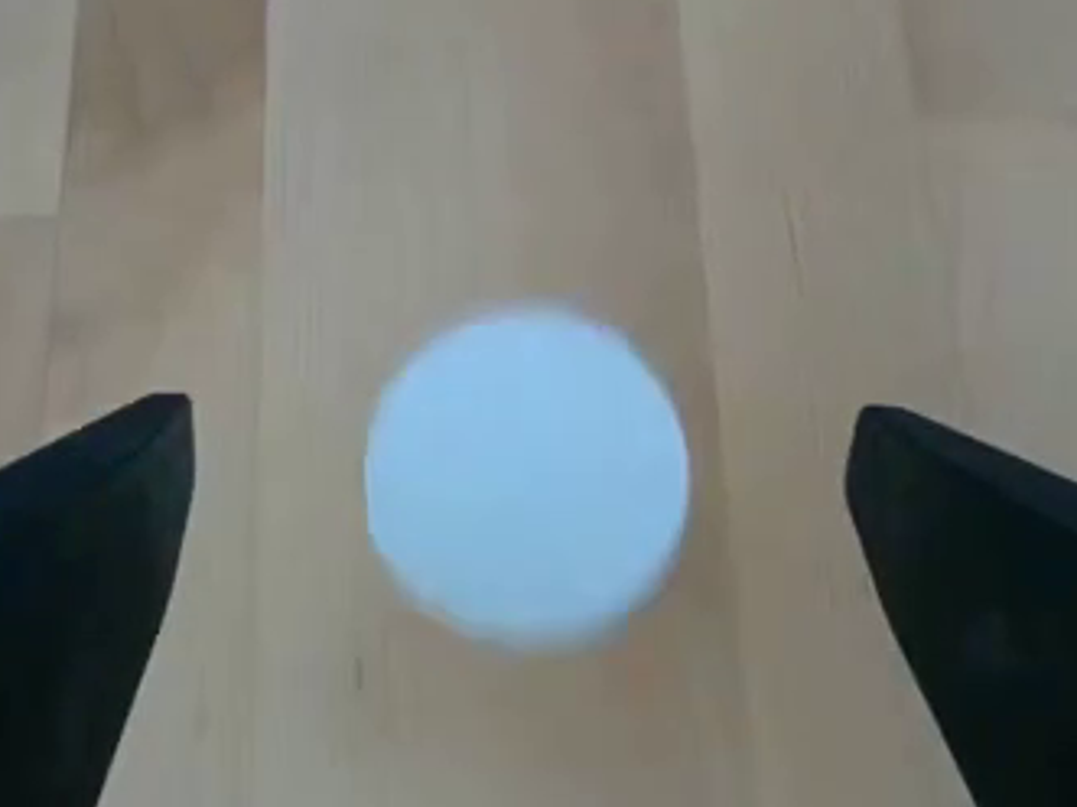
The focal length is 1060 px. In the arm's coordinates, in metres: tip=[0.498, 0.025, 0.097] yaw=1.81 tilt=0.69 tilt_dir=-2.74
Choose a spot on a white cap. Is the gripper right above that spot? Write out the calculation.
White cap: at (525, 476)
Spot straight below the gripper: (540, 496)
Offset right in the image ≈ -0.002 m
Offset up in the image ≈ 0.004 m
Image right, in the arm's axes = (cos(yaw), sin(yaw)) = (cos(1.81), sin(1.81)) = (-0.237, 0.972)
Image up, in the arm's axes = (-sin(yaw), cos(yaw)) = (-0.972, -0.237)
Move = offset right × image right + offset up × image up = -0.002 × (-0.237, 0.972) + 0.004 × (-0.972, -0.237) = (-0.003, -0.003) m
Goal = tip + move = (0.498, 0.025) + (-0.003, -0.003) = (0.495, 0.022) m
Length of the move = √((-0.003)² + (-0.003)²) = 0.004 m
Lined up (within 0.02 m)? 0.004 < 0.02, so yes
